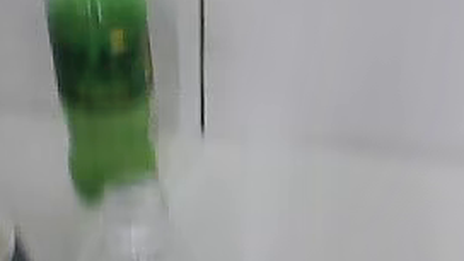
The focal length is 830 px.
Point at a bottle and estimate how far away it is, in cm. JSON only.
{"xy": [98, 14], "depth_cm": 48.1}
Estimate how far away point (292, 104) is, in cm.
64.0
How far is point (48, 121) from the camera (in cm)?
65.7
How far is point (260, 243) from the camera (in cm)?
54.9
